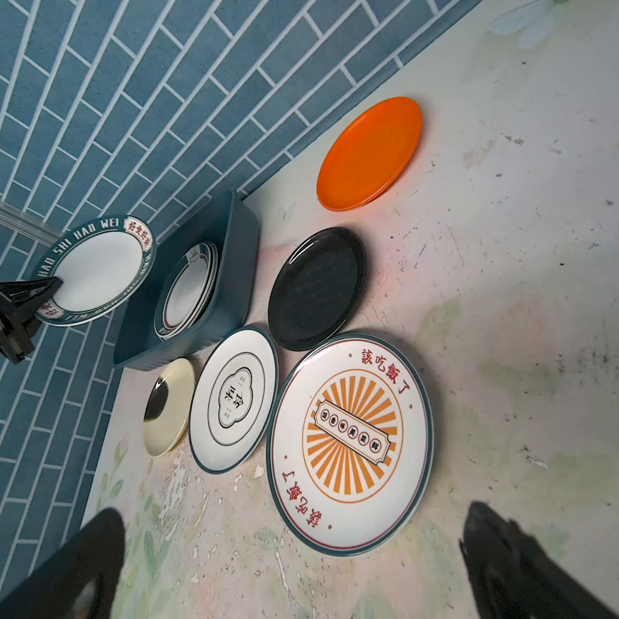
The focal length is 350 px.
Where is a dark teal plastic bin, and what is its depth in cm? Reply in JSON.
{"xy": [225, 312], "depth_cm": 48.7}
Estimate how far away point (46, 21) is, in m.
0.486
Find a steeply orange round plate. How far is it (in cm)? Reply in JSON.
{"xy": [373, 149], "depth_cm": 45.5}
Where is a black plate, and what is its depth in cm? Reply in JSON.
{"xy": [318, 284], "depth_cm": 42.9}
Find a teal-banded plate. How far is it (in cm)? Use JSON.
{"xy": [101, 259], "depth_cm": 48.3}
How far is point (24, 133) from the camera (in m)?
0.633
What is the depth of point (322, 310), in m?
0.407
